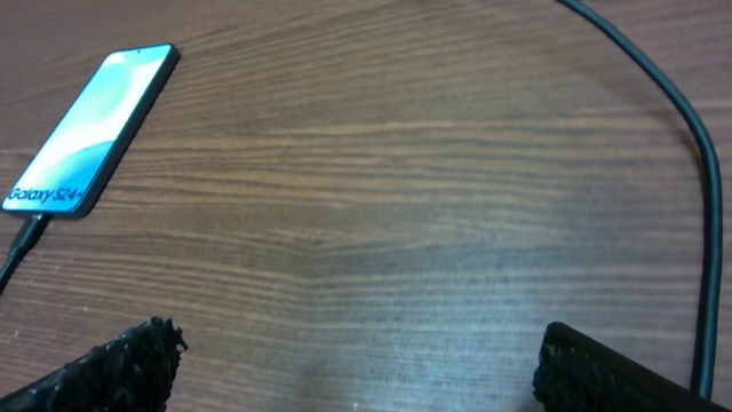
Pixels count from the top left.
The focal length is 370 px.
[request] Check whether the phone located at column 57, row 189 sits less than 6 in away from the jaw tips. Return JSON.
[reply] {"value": false}
